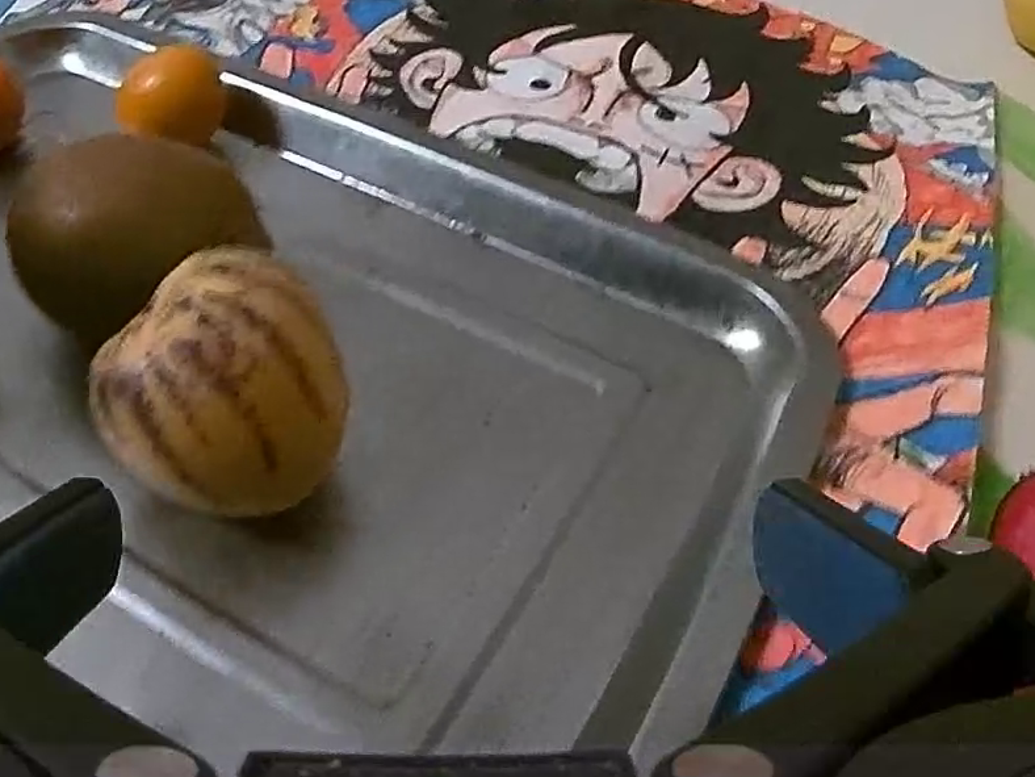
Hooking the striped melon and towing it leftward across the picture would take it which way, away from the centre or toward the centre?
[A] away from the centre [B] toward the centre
A
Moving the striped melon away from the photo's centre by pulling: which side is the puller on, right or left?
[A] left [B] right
A
